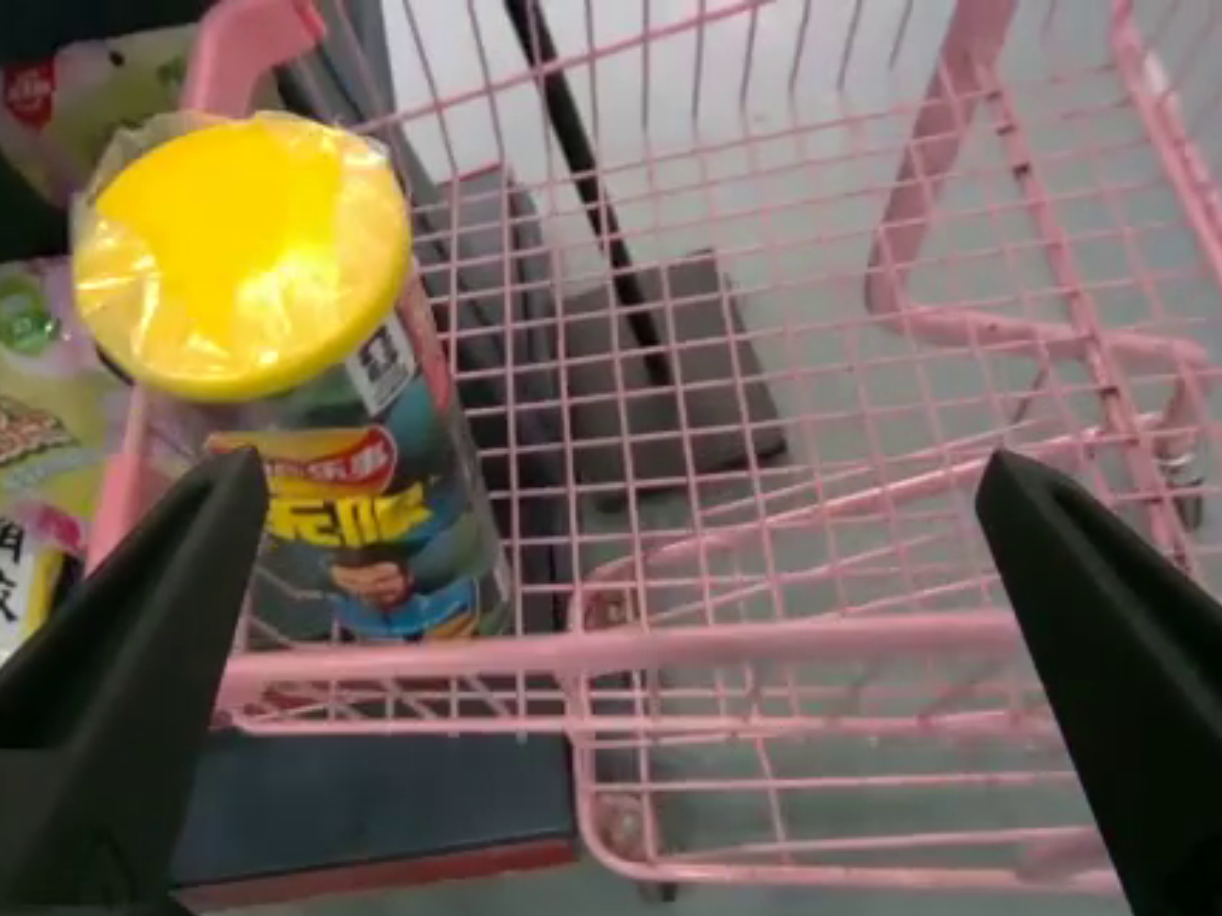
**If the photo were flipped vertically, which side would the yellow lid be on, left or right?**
left

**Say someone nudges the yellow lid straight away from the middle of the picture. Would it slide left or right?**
left

